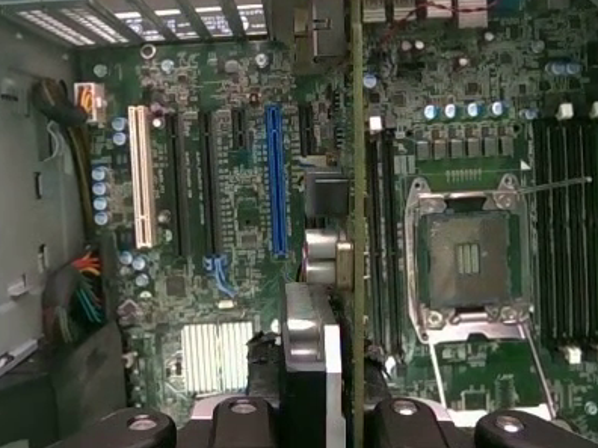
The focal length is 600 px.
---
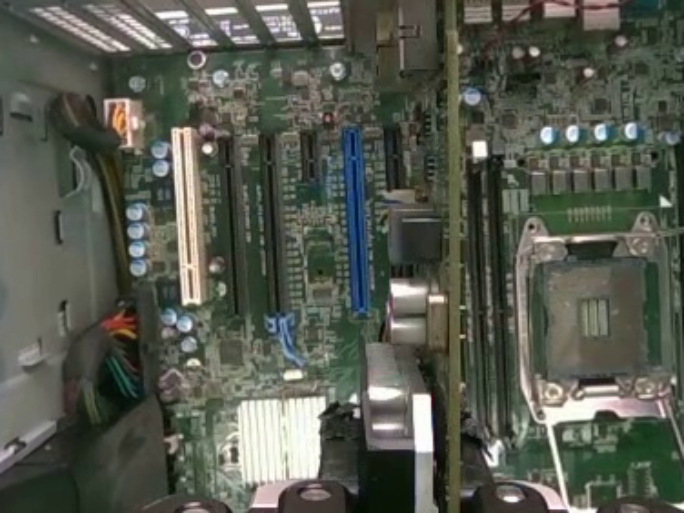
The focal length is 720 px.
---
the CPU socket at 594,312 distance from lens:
35.4 cm
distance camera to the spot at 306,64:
35.3 cm
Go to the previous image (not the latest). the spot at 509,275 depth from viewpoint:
37.5 cm
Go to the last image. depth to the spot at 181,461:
37.1 cm
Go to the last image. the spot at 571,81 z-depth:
34.7 cm
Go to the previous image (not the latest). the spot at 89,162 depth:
36.3 cm
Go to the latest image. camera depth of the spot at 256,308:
36.2 cm
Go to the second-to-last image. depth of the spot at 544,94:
36.4 cm
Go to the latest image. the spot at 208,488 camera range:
37.1 cm
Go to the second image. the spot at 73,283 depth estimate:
31.8 cm
